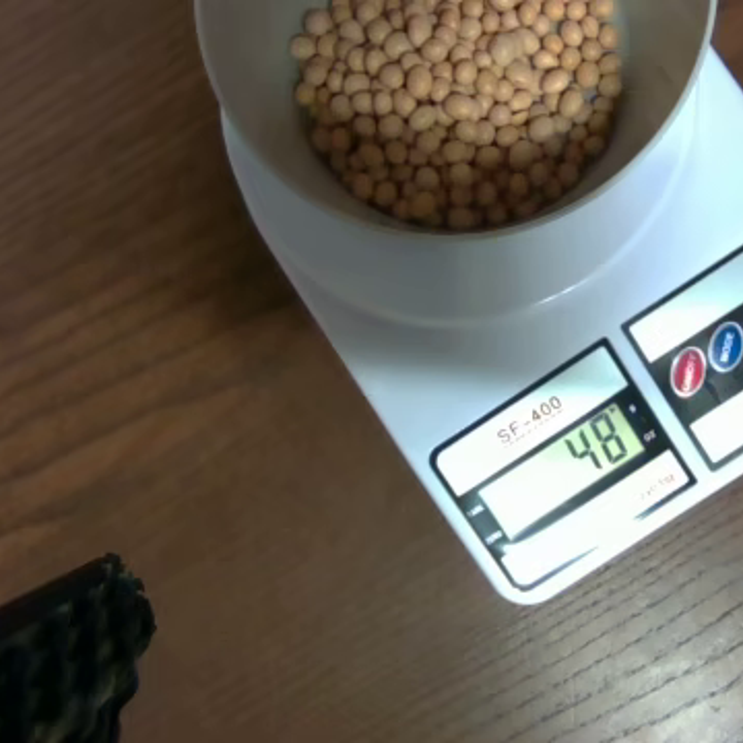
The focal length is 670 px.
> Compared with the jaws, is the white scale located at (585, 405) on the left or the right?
right
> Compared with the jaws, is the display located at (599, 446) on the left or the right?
right
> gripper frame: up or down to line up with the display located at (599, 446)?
down
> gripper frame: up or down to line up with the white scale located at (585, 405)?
down
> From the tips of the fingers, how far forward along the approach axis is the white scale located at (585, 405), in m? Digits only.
0.114
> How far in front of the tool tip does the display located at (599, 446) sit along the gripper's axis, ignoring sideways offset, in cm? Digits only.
10.9
